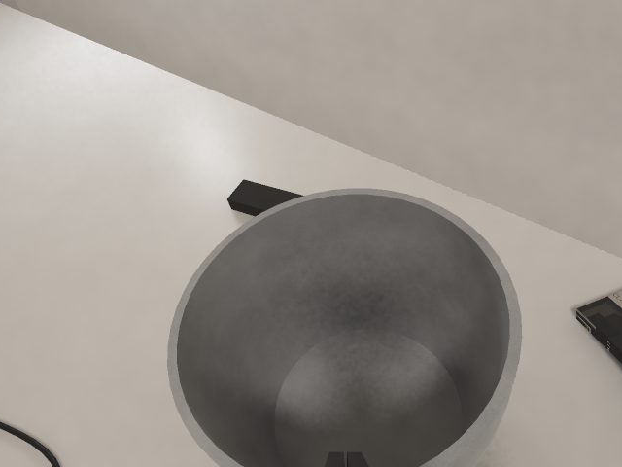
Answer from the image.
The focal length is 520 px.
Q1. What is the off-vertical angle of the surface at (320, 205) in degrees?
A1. 1°

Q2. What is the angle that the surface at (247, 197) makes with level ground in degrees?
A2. 0°

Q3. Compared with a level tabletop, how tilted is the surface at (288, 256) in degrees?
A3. 84°

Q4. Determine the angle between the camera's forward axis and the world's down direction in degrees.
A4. 43°

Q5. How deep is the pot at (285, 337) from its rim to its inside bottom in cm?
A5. 12 cm

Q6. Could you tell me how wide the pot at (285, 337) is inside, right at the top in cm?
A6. 16 cm

